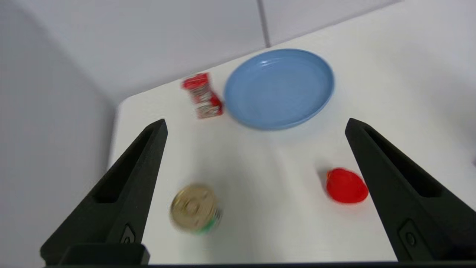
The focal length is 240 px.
- true width of the plate: 0.200 meters
- distance the milk @ (203, 95) to the plate @ (278, 89): 0.144 meters
- the milk camera distance: 0.421 meters
- the plate depth value: 0.459 meters
